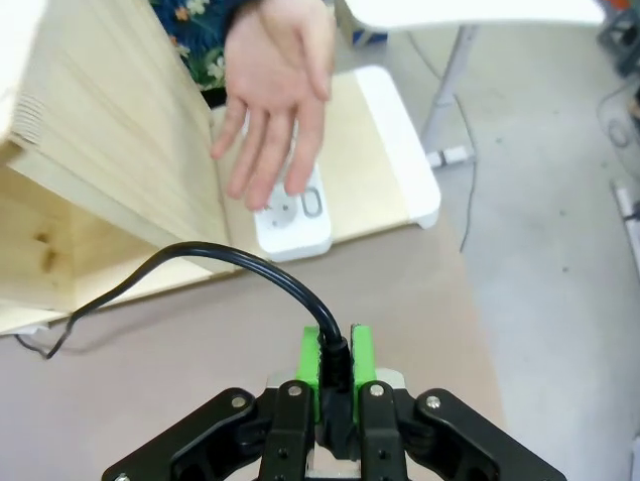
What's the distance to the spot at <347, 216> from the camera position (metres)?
0.376 m
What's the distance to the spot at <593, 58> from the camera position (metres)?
1.539 m
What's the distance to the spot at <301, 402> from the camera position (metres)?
0.095 m
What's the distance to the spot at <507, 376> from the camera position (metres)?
1.149 m
